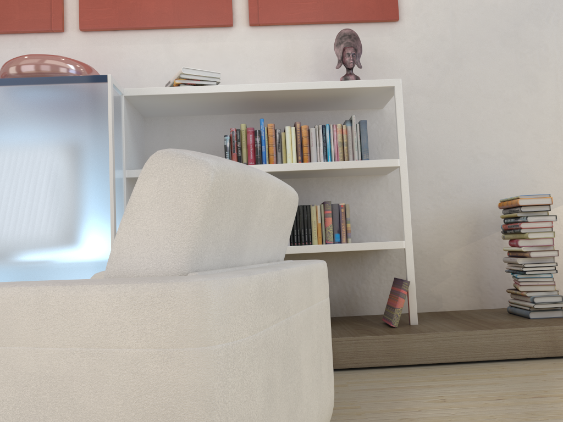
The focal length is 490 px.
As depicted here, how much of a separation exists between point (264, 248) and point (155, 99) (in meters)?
1.80

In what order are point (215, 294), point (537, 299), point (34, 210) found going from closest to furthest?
point (215, 294)
point (34, 210)
point (537, 299)

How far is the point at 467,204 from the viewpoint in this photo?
10.6ft

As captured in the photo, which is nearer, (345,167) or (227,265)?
(227,265)

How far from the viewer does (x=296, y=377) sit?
3.69 ft

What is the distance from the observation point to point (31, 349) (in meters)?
0.88

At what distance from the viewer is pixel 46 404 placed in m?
0.87

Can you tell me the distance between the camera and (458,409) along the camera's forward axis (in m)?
1.80

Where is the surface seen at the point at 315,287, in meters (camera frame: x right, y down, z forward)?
(0.09, 0.21, 1.35)

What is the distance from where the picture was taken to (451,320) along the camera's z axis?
2782mm

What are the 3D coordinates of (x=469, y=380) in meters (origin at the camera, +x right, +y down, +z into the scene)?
(0.83, 0.75, 2.15)

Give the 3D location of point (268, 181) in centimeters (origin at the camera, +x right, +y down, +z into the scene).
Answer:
(-3, -8, 125)

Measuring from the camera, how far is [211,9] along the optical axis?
10.6ft

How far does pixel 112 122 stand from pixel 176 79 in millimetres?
500

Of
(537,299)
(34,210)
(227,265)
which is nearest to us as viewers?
(227,265)

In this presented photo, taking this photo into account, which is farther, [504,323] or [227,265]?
[504,323]

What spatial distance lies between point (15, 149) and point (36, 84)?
350 millimetres

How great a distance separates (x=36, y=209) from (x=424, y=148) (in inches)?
92.8

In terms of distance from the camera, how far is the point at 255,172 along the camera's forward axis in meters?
1.18

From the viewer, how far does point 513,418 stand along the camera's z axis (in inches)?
66.1

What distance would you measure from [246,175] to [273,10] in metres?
2.47

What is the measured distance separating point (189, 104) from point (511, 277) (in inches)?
92.2

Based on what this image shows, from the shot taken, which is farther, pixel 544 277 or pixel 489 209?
pixel 489 209
